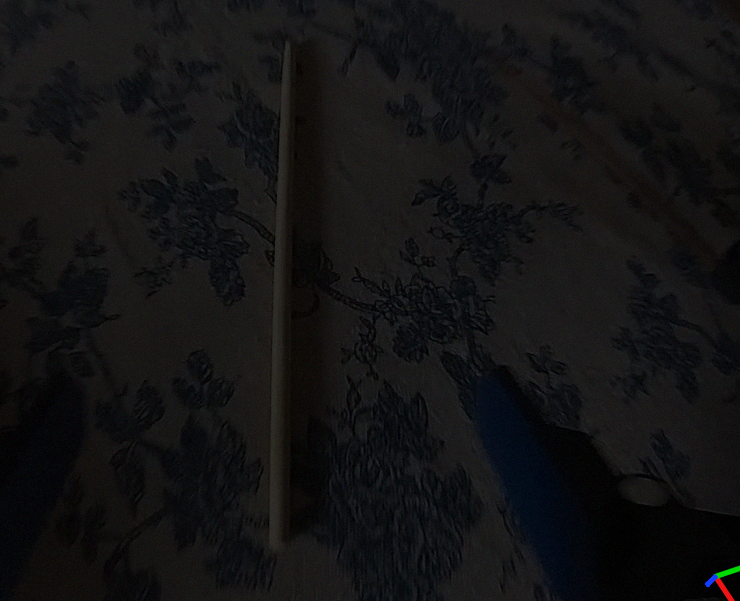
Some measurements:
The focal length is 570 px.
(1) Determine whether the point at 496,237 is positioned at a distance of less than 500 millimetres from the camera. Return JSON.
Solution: {"answer": true}
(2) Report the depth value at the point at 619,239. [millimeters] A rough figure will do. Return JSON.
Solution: {"answer_mm": 205}
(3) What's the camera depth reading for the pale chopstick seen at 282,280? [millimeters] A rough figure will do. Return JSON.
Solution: {"answer_mm": 177}
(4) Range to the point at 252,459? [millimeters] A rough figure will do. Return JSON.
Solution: {"answer_mm": 157}
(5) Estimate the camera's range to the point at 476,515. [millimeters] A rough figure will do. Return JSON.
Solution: {"answer_mm": 158}
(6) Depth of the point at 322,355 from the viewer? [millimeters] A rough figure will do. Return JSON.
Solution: {"answer_mm": 173}
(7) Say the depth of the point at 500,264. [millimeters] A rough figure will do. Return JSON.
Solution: {"answer_mm": 194}
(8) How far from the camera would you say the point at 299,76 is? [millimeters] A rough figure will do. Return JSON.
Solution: {"answer_mm": 222}
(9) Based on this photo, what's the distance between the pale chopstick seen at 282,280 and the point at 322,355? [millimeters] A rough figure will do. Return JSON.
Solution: {"answer_mm": 27}
